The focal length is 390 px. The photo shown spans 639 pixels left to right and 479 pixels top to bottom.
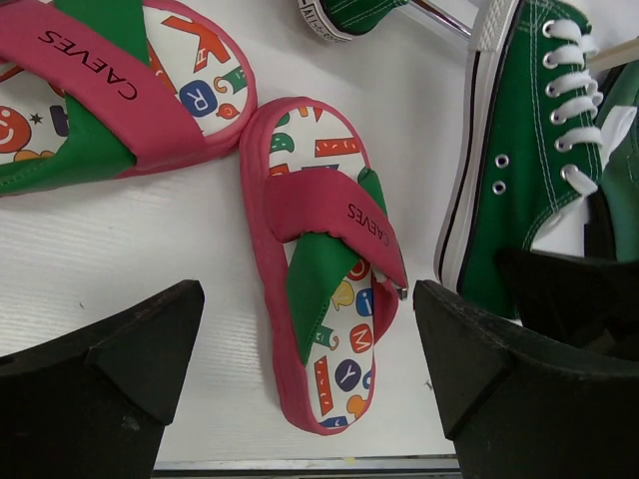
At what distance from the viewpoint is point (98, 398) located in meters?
0.083

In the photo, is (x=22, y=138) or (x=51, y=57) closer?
(x=51, y=57)

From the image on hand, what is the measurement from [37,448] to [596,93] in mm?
307

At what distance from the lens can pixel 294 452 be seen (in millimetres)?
331

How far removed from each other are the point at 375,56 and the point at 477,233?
18.3 centimetres

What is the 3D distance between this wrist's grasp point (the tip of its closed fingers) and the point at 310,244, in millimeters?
85

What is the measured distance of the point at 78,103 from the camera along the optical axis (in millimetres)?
183

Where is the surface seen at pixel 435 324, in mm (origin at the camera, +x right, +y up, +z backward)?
(37, -26, -126)

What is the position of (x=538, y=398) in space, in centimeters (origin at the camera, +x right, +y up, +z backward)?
(3.7, -2.6, -6.6)

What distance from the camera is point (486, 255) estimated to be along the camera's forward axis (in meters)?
0.275

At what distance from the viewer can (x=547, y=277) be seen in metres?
0.235

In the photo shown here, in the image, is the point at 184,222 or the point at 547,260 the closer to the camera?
the point at 547,260

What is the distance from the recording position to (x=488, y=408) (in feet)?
0.285

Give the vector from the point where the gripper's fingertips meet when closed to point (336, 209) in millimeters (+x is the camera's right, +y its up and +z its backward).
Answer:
(14, 37, -78)

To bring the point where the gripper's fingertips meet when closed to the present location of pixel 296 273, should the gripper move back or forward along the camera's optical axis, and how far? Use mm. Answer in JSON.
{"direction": "forward", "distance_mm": 100}

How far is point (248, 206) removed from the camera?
0.901 feet

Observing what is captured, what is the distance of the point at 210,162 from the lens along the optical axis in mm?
287

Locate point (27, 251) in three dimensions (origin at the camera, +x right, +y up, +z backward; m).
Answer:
(-0.186, -0.004, -0.243)

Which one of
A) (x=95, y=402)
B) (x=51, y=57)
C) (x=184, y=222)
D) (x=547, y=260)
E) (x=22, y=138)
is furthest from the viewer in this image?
(x=184, y=222)

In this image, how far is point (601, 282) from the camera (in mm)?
206

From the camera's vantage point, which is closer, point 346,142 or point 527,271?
point 527,271

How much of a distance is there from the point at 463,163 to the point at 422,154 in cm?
9.4

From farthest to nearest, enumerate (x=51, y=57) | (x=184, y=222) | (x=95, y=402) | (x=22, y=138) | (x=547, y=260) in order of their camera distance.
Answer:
(x=184, y=222) > (x=547, y=260) > (x=22, y=138) > (x=51, y=57) > (x=95, y=402)

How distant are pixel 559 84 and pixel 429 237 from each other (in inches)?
6.84

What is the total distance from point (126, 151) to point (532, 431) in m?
0.207

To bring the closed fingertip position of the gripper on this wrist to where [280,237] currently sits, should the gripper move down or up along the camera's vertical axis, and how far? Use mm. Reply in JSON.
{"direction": "up", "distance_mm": 22}

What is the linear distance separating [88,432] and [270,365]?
0.245 metres
